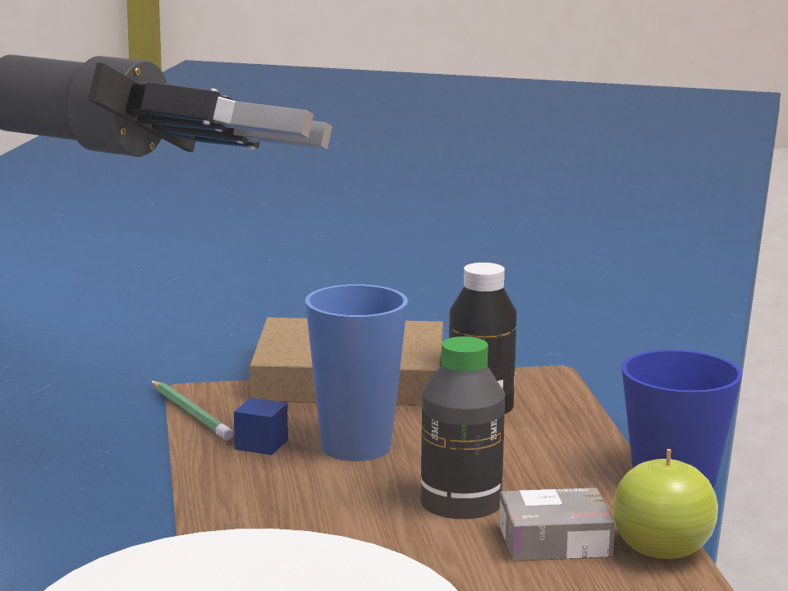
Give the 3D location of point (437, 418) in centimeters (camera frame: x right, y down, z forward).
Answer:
(2.8, 7.9, 111.7)

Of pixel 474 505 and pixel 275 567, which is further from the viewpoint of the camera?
pixel 474 505

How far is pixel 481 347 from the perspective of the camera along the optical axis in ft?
3.666

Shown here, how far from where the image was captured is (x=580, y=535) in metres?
1.075

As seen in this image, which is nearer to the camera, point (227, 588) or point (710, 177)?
point (227, 588)

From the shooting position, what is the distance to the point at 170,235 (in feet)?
5.761

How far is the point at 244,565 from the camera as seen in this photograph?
1.040 m

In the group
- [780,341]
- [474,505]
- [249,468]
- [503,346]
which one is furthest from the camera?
[780,341]

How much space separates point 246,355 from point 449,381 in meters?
0.347

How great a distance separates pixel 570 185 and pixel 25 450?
2.926ft

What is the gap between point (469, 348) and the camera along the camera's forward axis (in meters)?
1.116

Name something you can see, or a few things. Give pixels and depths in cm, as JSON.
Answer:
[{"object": "bottle", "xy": [462, 433], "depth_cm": 111.3}, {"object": "pencil", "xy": [194, 410], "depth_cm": 128.6}]

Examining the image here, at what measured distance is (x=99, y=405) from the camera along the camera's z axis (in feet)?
4.327

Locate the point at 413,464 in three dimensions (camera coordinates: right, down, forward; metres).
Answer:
(0.014, 0.118, 1.216)

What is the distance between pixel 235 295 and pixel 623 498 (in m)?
0.594

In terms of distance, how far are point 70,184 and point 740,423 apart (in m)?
1.593

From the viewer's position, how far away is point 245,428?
122.9cm

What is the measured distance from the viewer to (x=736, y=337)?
1.477 m
